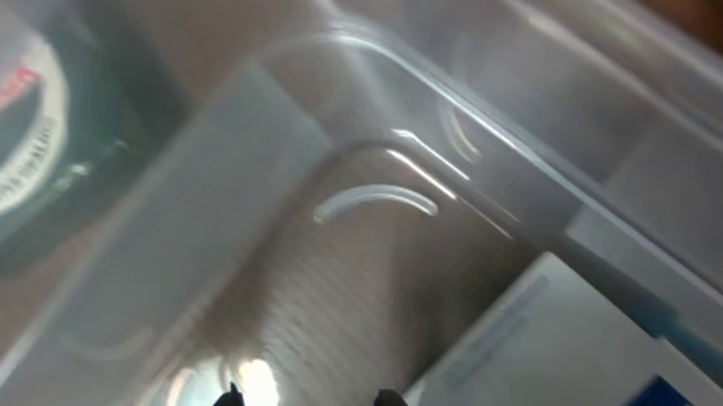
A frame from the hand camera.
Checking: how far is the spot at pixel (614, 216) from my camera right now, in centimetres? Its depth is about 13.5 cm.
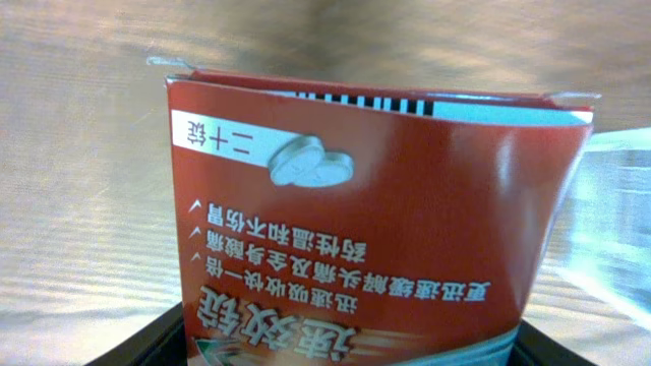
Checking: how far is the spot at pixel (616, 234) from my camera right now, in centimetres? Its depth is about 25.2 cm.
